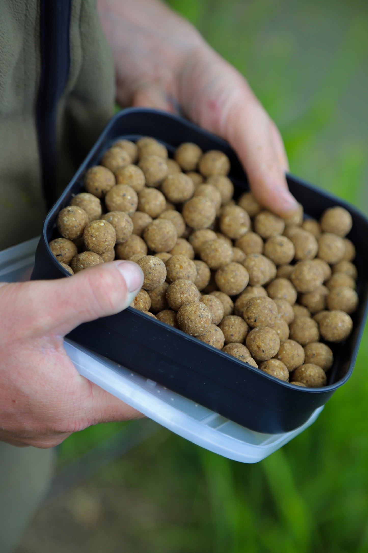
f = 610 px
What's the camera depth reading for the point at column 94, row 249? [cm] 28.4
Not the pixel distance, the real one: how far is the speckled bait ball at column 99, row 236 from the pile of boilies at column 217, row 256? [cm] 6.6
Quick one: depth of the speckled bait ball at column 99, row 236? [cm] 28.2
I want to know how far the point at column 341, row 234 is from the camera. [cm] 35.1
